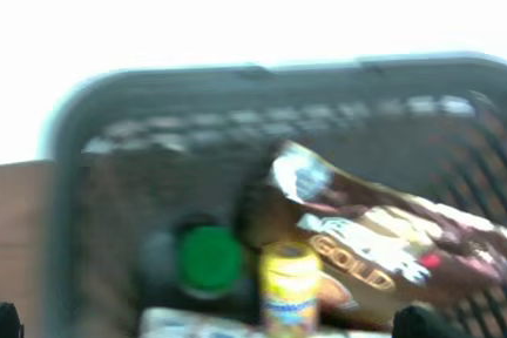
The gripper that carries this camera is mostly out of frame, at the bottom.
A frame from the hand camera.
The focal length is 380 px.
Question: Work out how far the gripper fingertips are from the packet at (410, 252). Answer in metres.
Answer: 0.321

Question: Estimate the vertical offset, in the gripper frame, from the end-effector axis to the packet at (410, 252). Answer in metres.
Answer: down 0.135

